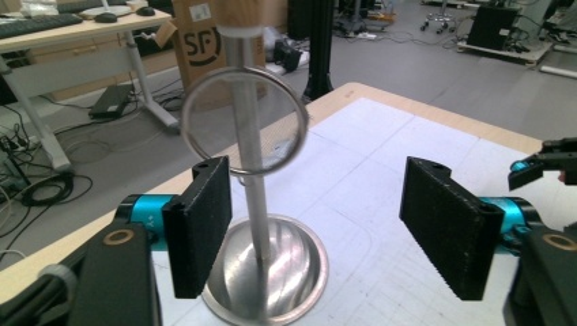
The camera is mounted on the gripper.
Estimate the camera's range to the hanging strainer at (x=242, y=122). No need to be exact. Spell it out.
Nine inches
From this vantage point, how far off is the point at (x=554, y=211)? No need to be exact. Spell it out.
Sixteen inches
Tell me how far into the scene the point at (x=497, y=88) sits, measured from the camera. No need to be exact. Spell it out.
Eighty-seven inches
